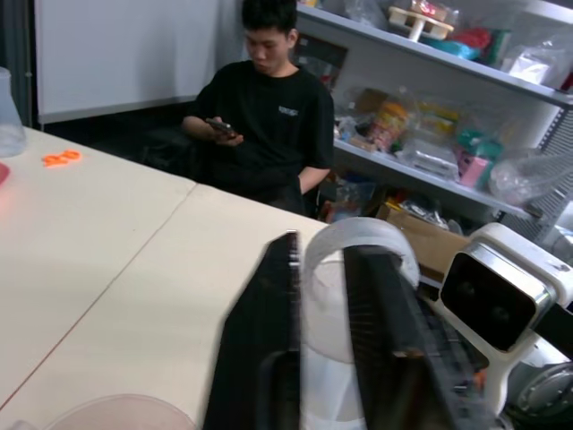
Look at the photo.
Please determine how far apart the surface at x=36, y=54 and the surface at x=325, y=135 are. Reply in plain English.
As the crow flies, the surface at x=36, y=54 to the surface at x=325, y=135 is 83.9 centimeters.
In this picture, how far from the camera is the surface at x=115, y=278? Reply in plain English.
From the lens, the surface at x=115, y=278 is about 42.3 centimeters away.
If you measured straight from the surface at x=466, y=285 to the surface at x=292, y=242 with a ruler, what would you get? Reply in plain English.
Straight-line distance, the surface at x=466, y=285 to the surface at x=292, y=242: 11.8 centimeters.
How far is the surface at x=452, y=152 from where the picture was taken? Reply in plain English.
Looking through the camera, the surface at x=452, y=152 is about 158.6 centimeters away.
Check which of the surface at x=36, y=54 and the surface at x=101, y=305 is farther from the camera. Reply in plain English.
Between the surface at x=36, y=54 and the surface at x=101, y=305, the object deeper in the scene is the surface at x=36, y=54.
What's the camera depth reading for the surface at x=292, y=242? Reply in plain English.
Measured from the camera, the surface at x=292, y=242 is 8.9 centimeters away.
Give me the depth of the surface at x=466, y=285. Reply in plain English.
By my estimate, the surface at x=466, y=285 is 16.7 centimeters from the camera.
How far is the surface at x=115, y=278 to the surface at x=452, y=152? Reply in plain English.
The distance from the surface at x=115, y=278 to the surface at x=452, y=152 is 154.8 centimeters.
